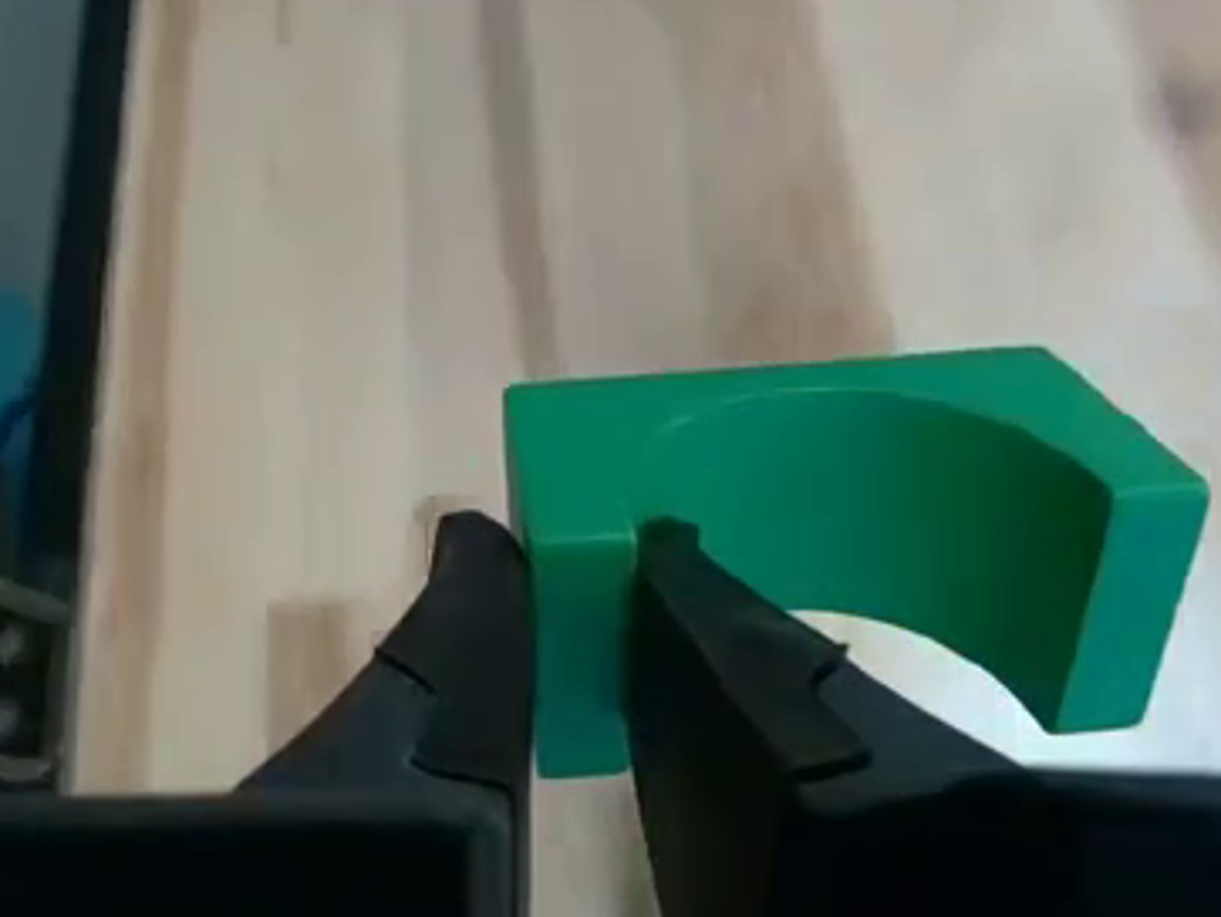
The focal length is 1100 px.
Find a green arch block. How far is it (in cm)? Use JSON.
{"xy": [932, 493], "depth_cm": 11.4}
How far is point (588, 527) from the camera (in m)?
0.094
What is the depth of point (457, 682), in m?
0.071
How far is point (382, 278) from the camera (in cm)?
33.5
